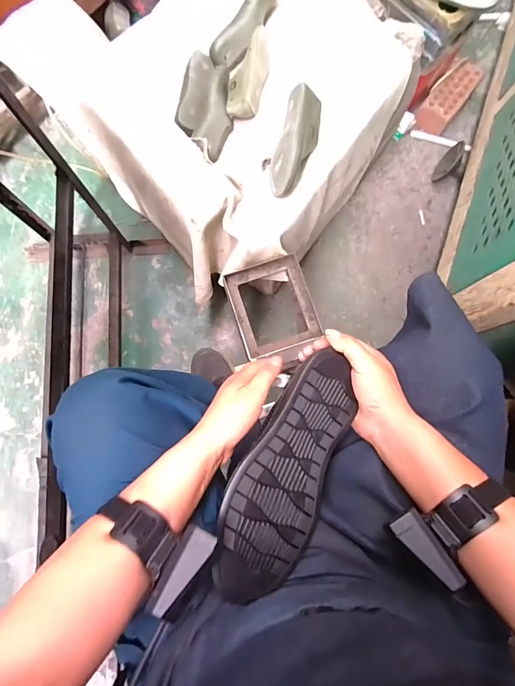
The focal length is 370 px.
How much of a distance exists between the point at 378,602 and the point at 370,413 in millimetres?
169

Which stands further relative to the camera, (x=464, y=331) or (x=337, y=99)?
(x=337, y=99)

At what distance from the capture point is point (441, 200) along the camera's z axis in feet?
4.077

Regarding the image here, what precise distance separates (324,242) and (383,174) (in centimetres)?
33.0

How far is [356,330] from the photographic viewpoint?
1146 mm

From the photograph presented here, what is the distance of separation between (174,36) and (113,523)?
158.7 cm

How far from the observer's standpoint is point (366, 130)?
3.110 feet

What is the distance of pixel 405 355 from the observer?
0.422 meters

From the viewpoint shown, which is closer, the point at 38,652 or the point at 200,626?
the point at 38,652

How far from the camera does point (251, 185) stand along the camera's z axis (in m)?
0.861

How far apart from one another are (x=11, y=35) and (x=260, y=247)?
3.131 feet

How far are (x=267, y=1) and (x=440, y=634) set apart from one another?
4.510 ft

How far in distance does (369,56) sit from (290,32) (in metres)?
0.228

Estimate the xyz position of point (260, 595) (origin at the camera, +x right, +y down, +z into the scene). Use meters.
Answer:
(0.002, 0.247, 0.360)

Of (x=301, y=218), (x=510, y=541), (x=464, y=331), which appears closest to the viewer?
(x=510, y=541)

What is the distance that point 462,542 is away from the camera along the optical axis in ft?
1.066

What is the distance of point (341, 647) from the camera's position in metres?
0.260

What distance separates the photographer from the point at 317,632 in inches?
10.99

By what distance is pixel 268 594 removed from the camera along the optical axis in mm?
358

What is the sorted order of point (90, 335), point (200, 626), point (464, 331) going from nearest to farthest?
1. point (200, 626)
2. point (464, 331)
3. point (90, 335)

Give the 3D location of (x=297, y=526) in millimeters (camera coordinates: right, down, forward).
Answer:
(40, 185, 372)

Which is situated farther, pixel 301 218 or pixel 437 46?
pixel 437 46

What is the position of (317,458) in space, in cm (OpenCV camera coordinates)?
(6.4, 12.3, 39.1)
